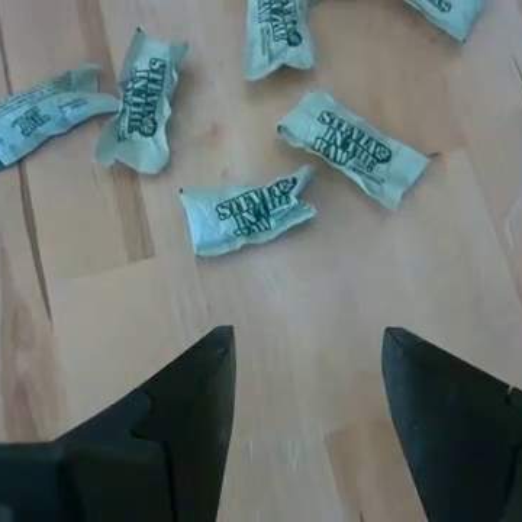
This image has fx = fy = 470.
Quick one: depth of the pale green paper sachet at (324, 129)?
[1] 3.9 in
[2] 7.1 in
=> 2
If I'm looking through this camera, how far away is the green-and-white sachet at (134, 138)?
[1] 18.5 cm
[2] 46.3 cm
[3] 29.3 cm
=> 1
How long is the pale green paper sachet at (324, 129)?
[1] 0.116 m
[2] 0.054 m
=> 2
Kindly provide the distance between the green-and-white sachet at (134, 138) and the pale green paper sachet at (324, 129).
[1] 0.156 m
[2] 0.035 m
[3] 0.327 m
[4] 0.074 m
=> 4
